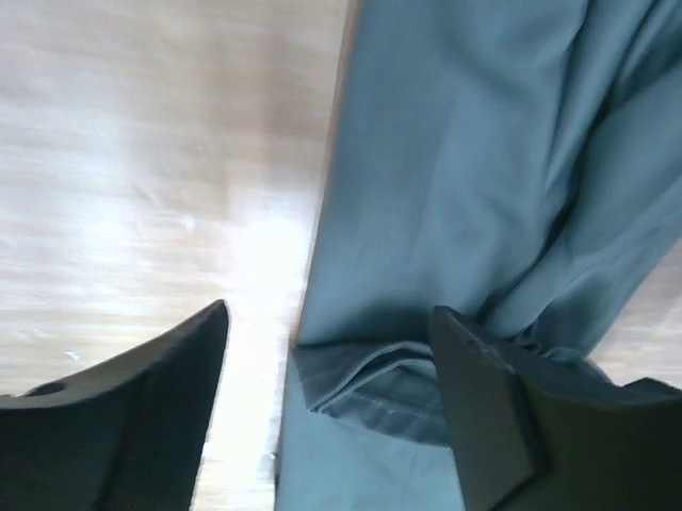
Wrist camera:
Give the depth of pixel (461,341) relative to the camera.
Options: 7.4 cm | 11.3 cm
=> 11.3 cm
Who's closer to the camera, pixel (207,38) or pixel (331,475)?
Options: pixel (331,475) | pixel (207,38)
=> pixel (207,38)
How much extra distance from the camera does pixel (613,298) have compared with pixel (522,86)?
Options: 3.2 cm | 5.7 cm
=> 5.7 cm
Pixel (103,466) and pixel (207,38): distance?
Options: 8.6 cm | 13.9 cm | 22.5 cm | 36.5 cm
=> 13.9 cm
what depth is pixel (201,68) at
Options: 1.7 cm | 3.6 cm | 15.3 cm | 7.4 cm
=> 15.3 cm
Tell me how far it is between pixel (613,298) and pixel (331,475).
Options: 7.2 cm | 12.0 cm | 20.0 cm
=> 20.0 cm
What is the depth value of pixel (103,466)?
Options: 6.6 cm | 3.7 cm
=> 6.6 cm
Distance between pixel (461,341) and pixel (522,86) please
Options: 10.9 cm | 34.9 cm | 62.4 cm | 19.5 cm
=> 10.9 cm
